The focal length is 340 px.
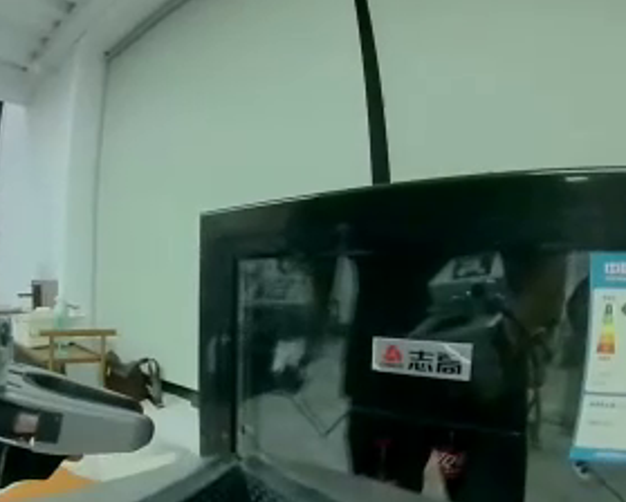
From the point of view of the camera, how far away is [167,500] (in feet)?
0.230

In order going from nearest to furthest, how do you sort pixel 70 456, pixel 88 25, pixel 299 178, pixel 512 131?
pixel 70 456, pixel 512 131, pixel 299 178, pixel 88 25

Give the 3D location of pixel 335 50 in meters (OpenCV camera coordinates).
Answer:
(0.100, -0.726, 1.159)

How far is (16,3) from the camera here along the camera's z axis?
1452 millimetres

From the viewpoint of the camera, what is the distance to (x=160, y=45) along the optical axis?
64.51 inches

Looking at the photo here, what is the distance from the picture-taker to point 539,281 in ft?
0.549

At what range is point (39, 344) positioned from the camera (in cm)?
117.9

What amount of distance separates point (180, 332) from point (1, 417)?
1.392m

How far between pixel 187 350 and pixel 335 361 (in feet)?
4.532

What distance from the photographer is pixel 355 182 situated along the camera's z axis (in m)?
1.102

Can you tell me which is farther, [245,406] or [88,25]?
[88,25]

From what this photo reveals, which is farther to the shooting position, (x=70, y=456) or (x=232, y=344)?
(x=232, y=344)

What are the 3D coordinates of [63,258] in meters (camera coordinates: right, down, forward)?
(-1.467, 0.026, 1.674)

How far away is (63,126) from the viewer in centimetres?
176.2

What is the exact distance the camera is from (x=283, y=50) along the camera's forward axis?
1.261 meters

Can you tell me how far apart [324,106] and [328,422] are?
1.151 meters

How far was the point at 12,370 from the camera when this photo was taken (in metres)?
0.163

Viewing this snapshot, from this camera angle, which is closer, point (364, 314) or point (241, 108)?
point (364, 314)

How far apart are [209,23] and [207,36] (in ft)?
0.264

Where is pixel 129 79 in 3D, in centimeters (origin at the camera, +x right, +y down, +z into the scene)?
(-107.5, -107.8, 176.5)

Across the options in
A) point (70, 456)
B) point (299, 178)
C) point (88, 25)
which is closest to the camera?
point (70, 456)

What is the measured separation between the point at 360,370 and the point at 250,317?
91mm

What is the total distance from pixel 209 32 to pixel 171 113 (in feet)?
1.450
